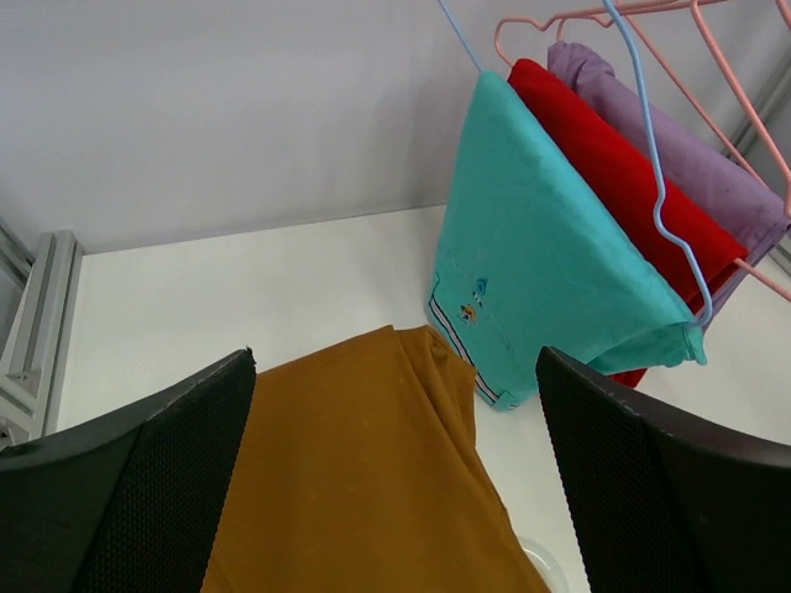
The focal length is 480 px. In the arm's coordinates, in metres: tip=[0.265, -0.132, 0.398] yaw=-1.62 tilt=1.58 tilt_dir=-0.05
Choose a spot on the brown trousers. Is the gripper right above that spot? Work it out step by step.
Brown trousers: pixel (361, 491)
Going straight down, the gripper lands at: (393, 541)
Offset right in the image: about -0.021 m
Offset up in the image: about 0.029 m
Image right, in the arm's axes = (cos(yaw), sin(yaw)) = (cos(-1.62), sin(-1.62)) = (-0.049, -0.999)
Image up, in the arm's axes = (-sin(yaw), cos(yaw)) = (0.999, -0.049)
Move = offset right * image right + offset up * image up = -0.021 * (-0.049, -0.999) + 0.029 * (0.999, -0.049) = (0.030, 0.020) m
Goal = tip + move = (0.265, -0.132) + (0.030, 0.020) = (0.295, -0.112) m
Distance to move = sqrt(0.030^2 + 0.020^2) = 0.036 m
Lined up (within 0.02 m)? 0.036 >= 0.02, so no
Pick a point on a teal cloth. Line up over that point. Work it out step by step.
Teal cloth: pixel (537, 268)
Going straight down, the gripper lands at: (393, 541)
Offset right in the image: about 0.121 m
Offset up in the image: about 0.200 m
Image right, in the arm's axes = (cos(yaw), sin(yaw)) = (cos(-1.62), sin(-1.62)) = (-0.049, -0.999)
Image up, in the arm's axes = (-sin(yaw), cos(yaw)) = (0.999, -0.049)
Move = offset right * image right + offset up * image up = 0.121 * (-0.049, -0.999) + 0.200 * (0.999, -0.049) = (0.194, -0.131) m
Goal = tip + move = (0.265, -0.132) + (0.194, -0.131) = (0.459, -0.263) m
Distance to move = sqrt(0.194^2 + (-0.131)^2) = 0.234 m
Already lined up (within 0.02 m)? 0.234 >= 0.02, so no
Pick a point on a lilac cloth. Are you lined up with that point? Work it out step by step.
Lilac cloth: pixel (743, 206)
Going straight down, the gripper lands at: (393, 541)
Offset right in the image: about 0.256 m
Offset up in the image: about 0.194 m
Image right, in the arm's axes = (cos(yaw), sin(yaw)) = (cos(-1.62), sin(-1.62)) = (-0.049, -0.999)
Image up, in the arm's axes = (-sin(yaw), cos(yaw)) = (0.999, -0.049)
Move = offset right * image right + offset up * image up = 0.256 * (-0.049, -0.999) + 0.194 * (0.999, -0.049) = (0.181, -0.265) m
Goal = tip + move = (0.265, -0.132) + (0.181, -0.265) = (0.446, -0.397) m
Distance to move = sqrt(0.181^2 + (-0.265)^2) = 0.321 m
Lined up (within 0.02 m)? 0.321 >= 0.02, so no
